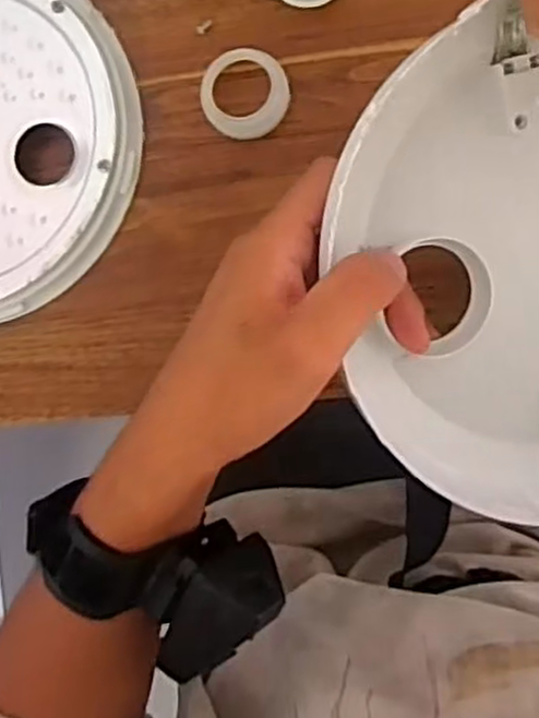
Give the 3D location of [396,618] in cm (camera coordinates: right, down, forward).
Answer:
(5.9, 11.6, 38.4)

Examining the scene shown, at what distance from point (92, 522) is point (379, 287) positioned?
14.0 cm

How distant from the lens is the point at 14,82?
41.4cm

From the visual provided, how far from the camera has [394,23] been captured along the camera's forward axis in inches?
15.57

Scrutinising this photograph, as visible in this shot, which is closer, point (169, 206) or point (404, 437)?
point (404, 437)

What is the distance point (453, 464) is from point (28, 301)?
240 millimetres

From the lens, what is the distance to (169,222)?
414 mm

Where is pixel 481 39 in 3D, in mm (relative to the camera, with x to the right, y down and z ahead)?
(83, -125, 297)

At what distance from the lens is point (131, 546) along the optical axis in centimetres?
31.4

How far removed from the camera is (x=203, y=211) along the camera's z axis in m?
0.41

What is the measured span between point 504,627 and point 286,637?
105 millimetres

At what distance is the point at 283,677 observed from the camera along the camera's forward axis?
0.39m

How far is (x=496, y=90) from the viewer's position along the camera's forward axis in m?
0.30

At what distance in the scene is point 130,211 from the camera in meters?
0.42

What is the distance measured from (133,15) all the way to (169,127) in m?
0.07

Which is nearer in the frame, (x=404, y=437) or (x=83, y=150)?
(x=404, y=437)

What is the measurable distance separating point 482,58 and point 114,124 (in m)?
0.20

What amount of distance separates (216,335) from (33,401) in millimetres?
195

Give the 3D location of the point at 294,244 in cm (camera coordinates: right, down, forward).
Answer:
(0.9, -4.2, 28.6)

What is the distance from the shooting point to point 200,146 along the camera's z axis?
419 millimetres
